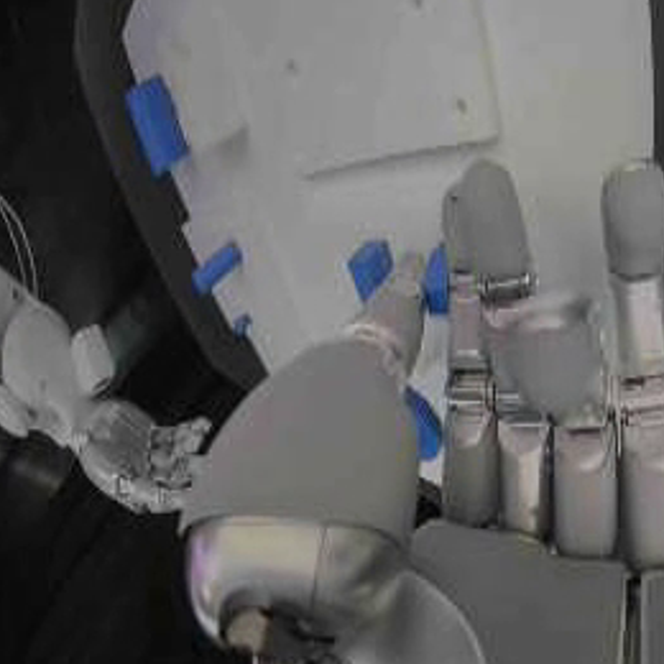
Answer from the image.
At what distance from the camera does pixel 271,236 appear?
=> Roughly 24.2 centimetres
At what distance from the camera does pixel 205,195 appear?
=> Roughly 29.8 centimetres
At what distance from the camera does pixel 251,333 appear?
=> Roughly 38.8 centimetres
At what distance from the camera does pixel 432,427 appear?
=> Roughly 21.4 centimetres
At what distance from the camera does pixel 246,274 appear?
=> Roughly 28.5 centimetres
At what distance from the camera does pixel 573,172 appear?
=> Roughly 8.6 centimetres
